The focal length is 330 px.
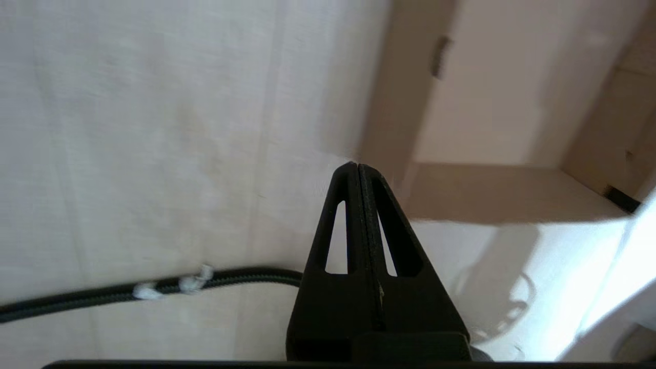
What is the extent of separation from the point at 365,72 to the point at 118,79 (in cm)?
25.4

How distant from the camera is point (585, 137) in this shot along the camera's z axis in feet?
1.502

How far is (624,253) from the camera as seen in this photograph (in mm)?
636

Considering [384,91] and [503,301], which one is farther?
[503,301]

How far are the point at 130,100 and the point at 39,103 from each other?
80 mm

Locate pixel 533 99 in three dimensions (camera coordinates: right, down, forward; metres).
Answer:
(0.267, -0.117, 0.428)

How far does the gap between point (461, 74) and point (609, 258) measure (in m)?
0.527

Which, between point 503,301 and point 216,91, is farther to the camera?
point 503,301

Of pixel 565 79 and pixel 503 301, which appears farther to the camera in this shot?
pixel 503 301

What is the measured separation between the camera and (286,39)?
0.347m

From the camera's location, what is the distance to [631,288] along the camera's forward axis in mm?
712

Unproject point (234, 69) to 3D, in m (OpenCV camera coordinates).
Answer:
(-0.099, -0.127, 0.352)

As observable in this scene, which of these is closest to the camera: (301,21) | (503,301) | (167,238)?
(301,21)

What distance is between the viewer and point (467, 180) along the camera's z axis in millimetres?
417

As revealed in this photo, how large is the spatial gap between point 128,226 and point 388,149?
332 mm

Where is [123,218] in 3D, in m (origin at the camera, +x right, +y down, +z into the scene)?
(-0.251, 0.035, 0.407)

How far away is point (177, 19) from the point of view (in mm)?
315

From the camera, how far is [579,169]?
0.462 m

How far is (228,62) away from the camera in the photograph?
1.136 ft

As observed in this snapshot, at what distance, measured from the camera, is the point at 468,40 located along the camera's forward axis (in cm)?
36.8

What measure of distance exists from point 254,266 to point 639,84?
0.549 m

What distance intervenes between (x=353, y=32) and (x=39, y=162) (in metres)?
0.358

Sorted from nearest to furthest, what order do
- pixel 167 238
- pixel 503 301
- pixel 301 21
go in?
pixel 301 21 < pixel 167 238 < pixel 503 301
